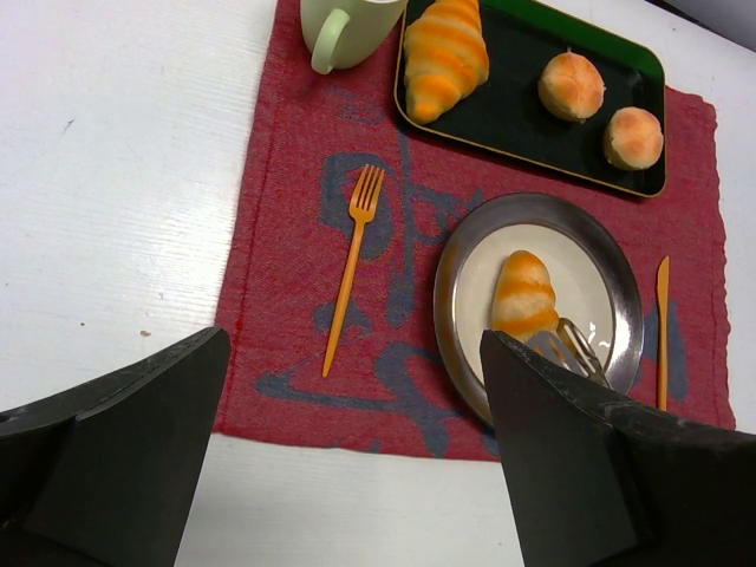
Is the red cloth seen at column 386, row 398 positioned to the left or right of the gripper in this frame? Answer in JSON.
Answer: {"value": "right"}
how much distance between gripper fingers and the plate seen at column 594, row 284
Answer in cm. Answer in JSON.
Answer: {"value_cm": 37.6}
